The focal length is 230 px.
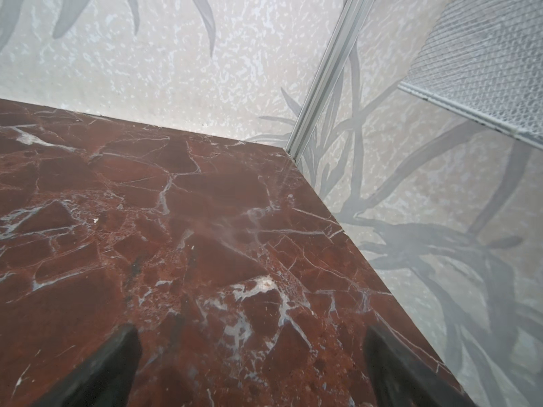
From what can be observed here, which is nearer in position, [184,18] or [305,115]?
[184,18]

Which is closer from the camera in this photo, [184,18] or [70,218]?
[70,218]

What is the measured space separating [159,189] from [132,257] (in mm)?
106

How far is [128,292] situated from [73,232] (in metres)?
0.084

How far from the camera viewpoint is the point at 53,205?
0.214 meters

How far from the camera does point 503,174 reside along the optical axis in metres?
0.287

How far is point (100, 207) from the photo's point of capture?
0.234 metres

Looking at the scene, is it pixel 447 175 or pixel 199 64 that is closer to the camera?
pixel 447 175

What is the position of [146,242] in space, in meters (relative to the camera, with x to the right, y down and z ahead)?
(-0.130, 0.038, 0.226)

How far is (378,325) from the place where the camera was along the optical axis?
266 millimetres

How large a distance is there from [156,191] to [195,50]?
270 millimetres

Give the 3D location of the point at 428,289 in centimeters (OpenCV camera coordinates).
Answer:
(21.7, 11.2, 34.3)

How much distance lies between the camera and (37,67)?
326 mm

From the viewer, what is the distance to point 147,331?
170mm

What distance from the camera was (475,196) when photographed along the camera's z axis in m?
0.306

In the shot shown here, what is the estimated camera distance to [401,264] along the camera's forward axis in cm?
37.5

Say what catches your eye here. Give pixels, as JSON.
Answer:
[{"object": "wire basket", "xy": [512, 63]}]

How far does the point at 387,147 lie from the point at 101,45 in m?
0.493
